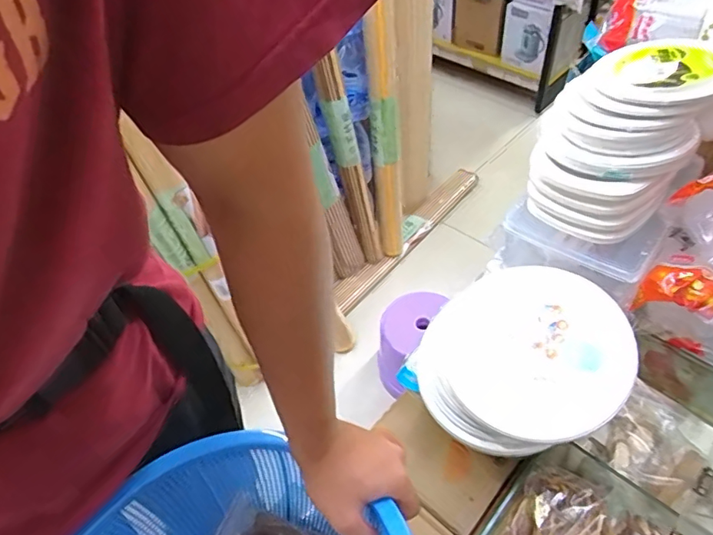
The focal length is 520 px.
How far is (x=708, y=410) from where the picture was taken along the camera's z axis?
2.188 ft

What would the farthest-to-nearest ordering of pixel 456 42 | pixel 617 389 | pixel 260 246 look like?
pixel 456 42, pixel 617 389, pixel 260 246

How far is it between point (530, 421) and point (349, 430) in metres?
0.197

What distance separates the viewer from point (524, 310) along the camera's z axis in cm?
62.3

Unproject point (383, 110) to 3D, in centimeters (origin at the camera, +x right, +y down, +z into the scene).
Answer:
(7.4, -41.4, 135.8)

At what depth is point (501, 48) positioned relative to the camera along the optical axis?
2082mm

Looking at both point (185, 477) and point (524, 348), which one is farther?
point (524, 348)

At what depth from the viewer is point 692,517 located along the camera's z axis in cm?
52.0

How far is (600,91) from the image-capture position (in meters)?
0.566

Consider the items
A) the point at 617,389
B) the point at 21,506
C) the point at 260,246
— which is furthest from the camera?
the point at 617,389

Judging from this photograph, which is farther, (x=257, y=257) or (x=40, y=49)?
(x=257, y=257)

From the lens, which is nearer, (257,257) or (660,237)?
(257,257)

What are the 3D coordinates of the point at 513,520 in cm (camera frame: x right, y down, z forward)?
(18.5, 29.6, 59.5)

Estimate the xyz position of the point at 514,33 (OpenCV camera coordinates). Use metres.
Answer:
(0.626, -0.926, 2.000)

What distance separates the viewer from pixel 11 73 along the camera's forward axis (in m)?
0.177

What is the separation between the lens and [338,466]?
455mm

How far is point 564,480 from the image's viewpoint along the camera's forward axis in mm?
590

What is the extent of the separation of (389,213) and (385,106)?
13.30 inches

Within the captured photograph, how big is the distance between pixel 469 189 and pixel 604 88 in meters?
1.255

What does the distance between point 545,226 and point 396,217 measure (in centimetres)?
95.2

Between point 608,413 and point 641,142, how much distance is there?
11.38 inches

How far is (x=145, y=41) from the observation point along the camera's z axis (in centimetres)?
21.5

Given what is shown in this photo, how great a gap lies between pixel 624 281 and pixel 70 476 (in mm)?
594
